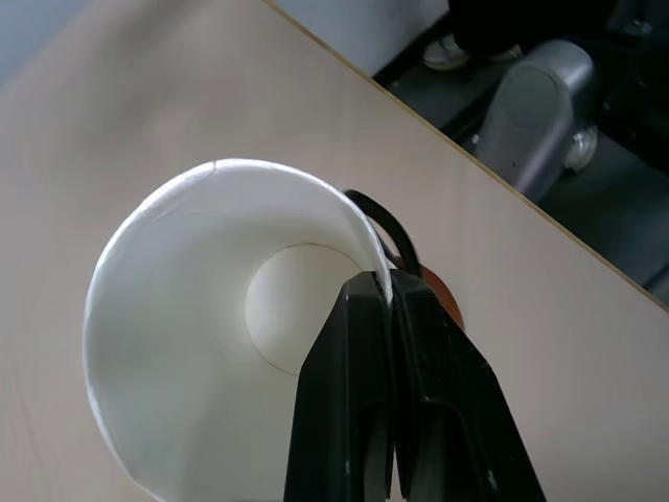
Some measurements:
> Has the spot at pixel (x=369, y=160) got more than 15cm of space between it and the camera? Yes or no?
Yes
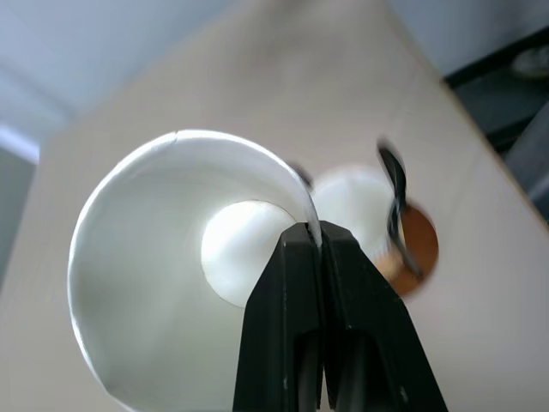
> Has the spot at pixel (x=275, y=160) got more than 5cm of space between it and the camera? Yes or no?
Yes
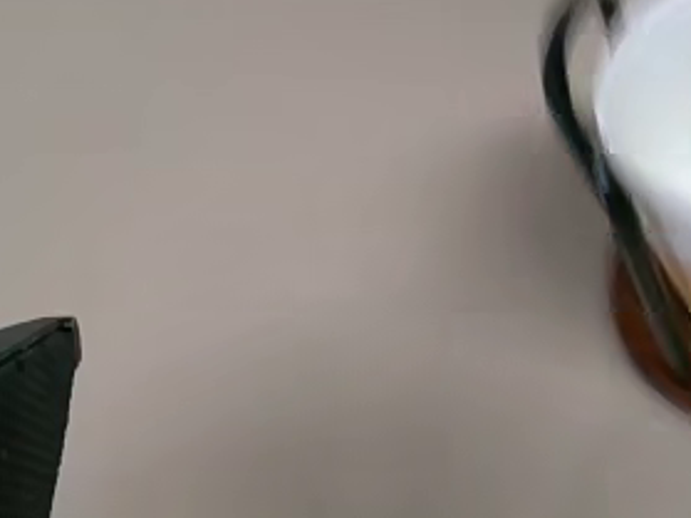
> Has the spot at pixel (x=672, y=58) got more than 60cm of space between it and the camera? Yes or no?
No
